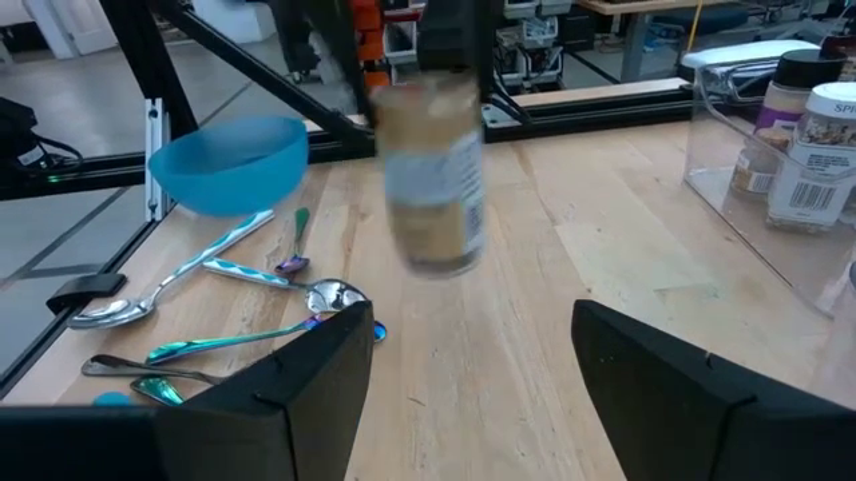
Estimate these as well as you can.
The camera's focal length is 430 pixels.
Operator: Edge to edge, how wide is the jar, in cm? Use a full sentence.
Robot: The real width of the jar is roughly 5.6 cm.
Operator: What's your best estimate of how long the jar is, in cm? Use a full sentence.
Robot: The overall length of the jar works out to 11.7 cm.
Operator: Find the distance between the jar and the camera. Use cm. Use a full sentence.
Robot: The z-distance from the camera to the jar is 23.0 cm.
